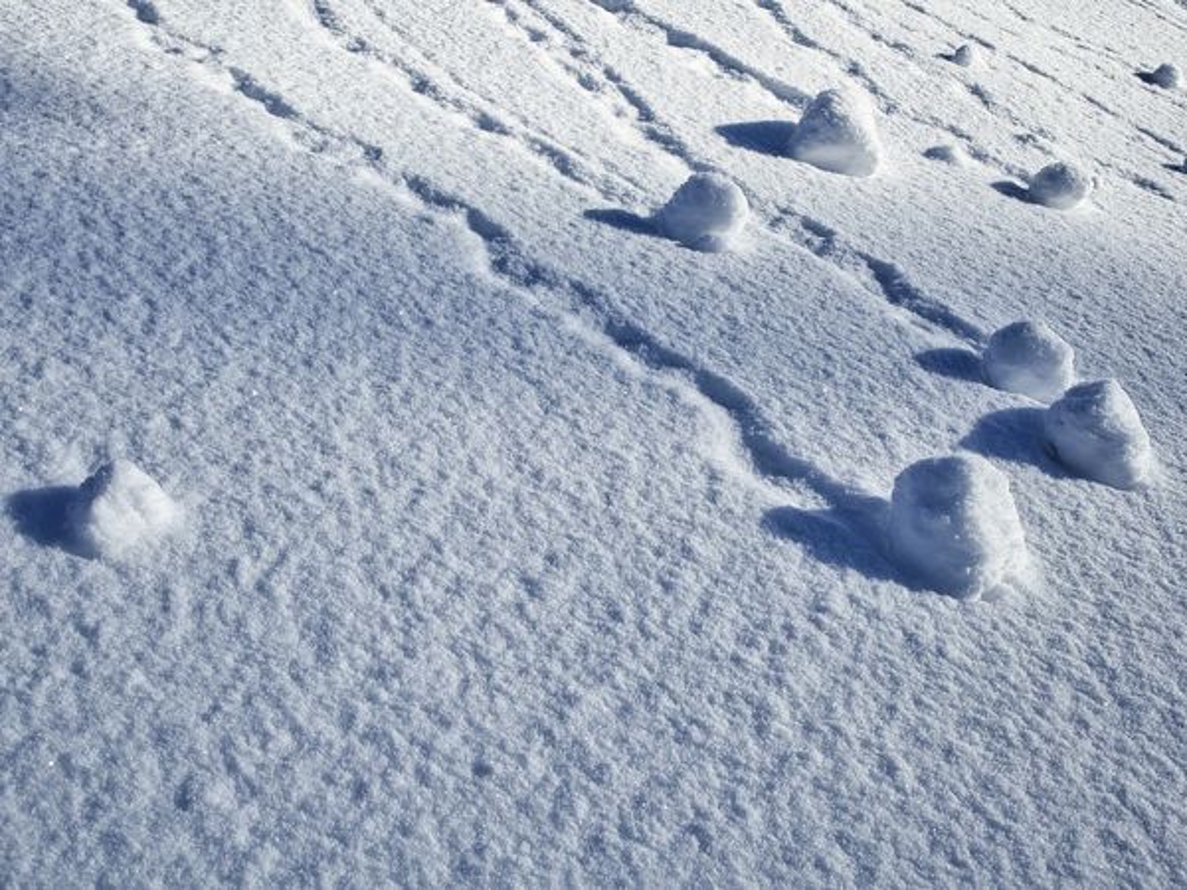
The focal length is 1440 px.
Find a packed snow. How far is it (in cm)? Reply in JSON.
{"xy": [1100, 434], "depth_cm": 170.7}
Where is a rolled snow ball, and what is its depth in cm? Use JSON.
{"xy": [956, 527], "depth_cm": 151.3}
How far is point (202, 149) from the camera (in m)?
2.069
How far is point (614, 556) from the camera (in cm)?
153.9
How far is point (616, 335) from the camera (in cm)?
187.0
